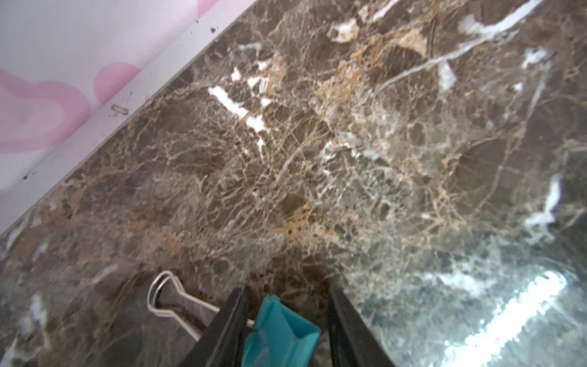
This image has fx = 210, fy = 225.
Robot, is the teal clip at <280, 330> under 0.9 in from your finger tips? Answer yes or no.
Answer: Yes.
